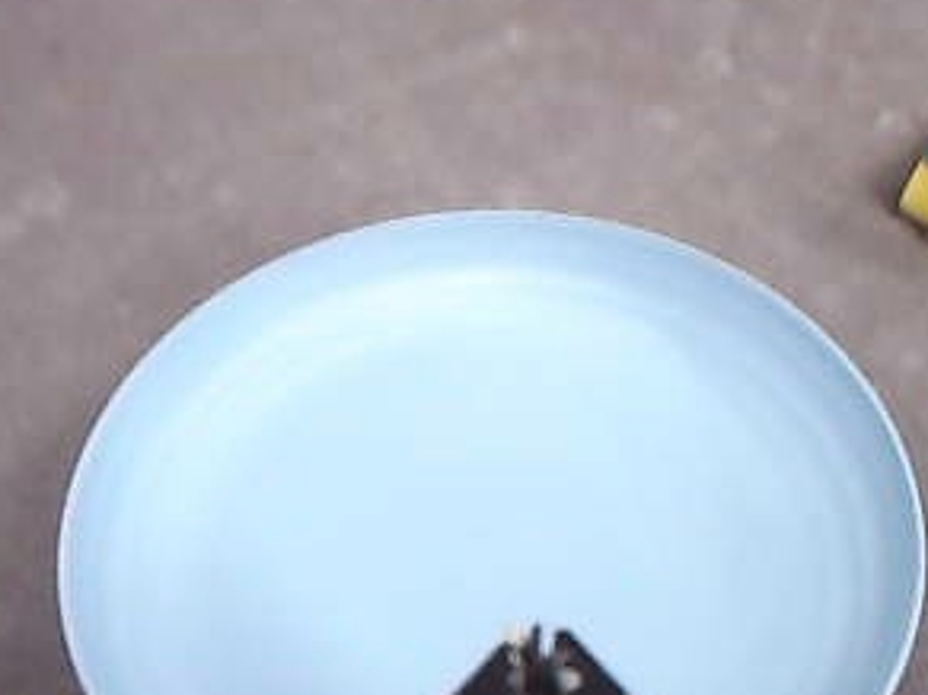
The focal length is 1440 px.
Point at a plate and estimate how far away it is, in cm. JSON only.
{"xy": [428, 435], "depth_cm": 38.3}
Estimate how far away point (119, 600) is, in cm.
33.9
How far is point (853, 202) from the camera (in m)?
0.456
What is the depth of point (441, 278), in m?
0.410
